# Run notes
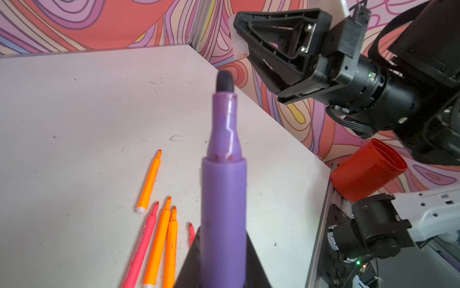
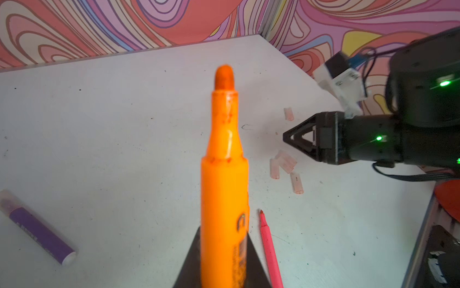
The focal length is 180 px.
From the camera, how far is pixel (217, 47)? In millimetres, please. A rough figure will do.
I'd say 598 mm.
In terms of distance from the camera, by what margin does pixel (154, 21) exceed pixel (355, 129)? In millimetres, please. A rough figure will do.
Depth difference is 241 mm.
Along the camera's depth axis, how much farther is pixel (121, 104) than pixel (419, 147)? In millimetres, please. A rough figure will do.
It's 170 mm farther away.
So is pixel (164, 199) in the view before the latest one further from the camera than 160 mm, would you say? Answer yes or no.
yes
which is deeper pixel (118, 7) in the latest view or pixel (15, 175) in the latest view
Pixel (118, 7) in the latest view is further away.
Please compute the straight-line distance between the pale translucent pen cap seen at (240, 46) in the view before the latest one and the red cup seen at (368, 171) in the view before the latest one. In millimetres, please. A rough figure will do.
About 512 mm apart.
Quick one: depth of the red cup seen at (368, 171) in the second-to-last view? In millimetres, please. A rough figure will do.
Depth: 513 mm.
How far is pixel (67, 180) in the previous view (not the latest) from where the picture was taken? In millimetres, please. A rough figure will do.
The camera is 276 mm from pixel (67, 180) in the previous view (not the latest).
